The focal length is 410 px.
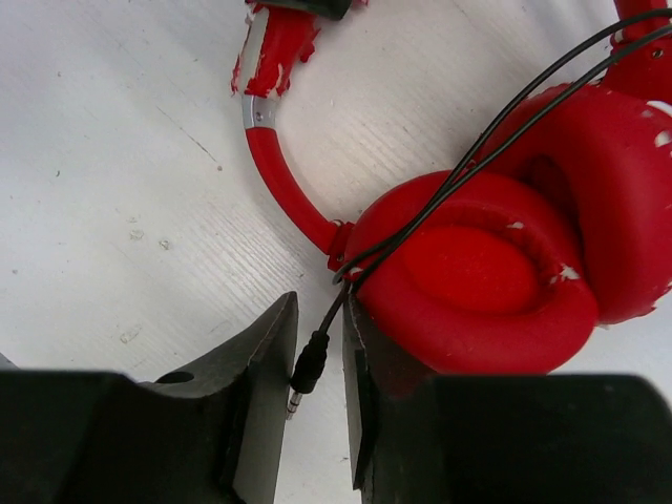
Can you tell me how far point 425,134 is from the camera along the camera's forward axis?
201mm

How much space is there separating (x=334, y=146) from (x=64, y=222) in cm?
14.4

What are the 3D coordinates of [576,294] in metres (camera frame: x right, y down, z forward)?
(0.080, 0.012, 0.136)

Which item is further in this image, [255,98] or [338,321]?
[338,321]

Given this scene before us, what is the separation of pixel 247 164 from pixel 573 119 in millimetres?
141

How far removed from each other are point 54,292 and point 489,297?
0.703ft

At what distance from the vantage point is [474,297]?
0.469 ft

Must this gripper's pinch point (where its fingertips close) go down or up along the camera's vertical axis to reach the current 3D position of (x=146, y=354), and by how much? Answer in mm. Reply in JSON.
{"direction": "down", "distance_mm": 35}

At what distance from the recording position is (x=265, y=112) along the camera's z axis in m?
0.19

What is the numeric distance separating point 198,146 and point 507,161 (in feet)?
0.47

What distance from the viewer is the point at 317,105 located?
0.20m

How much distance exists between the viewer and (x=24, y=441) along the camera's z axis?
0.03 m

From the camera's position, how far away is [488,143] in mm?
156

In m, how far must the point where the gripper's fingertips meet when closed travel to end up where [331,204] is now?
0.07

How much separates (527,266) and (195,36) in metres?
0.18

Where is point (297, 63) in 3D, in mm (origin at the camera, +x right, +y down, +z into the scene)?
(-19, -94, 198)

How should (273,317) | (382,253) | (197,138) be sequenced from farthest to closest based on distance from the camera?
(197,138)
(382,253)
(273,317)

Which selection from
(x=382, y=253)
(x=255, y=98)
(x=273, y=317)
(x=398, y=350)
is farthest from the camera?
(x=255, y=98)

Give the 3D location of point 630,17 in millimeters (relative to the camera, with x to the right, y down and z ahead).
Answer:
(99, -81, 137)

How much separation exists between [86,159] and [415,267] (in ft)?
0.57

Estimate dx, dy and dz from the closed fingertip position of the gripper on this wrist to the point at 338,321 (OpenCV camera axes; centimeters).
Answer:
(0.7, 1.6, 6.4)

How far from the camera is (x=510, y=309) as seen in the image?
0.14 metres

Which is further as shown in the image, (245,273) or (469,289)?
(245,273)

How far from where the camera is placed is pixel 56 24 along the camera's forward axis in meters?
0.20

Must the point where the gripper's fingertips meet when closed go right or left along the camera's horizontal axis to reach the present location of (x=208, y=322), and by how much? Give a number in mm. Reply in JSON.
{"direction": "left", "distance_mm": 61}

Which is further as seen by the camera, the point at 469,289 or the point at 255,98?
the point at 255,98

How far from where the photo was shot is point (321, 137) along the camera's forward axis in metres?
0.20
